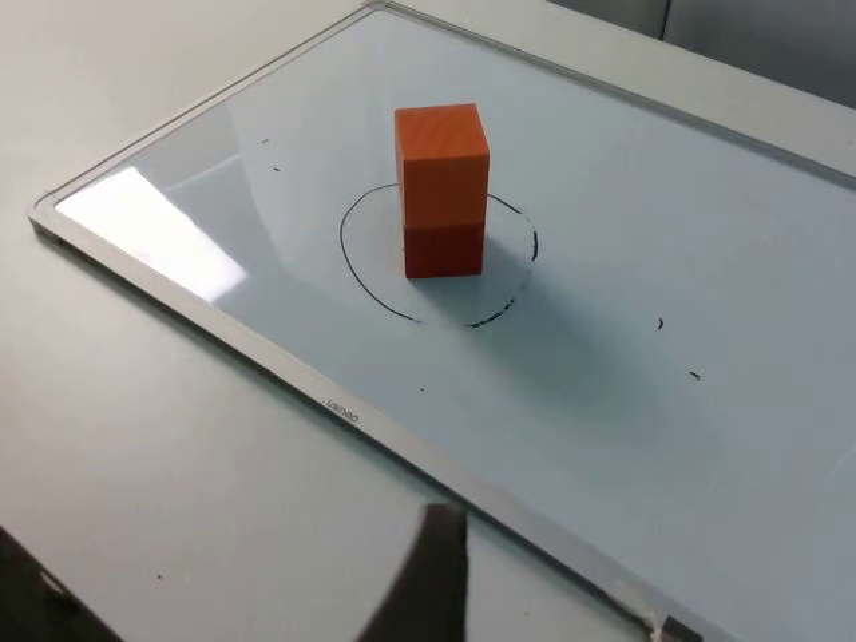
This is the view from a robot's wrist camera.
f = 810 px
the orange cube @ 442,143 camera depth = 18.1 inches
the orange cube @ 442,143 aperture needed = 2.0 inches
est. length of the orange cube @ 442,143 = 4.1 inches
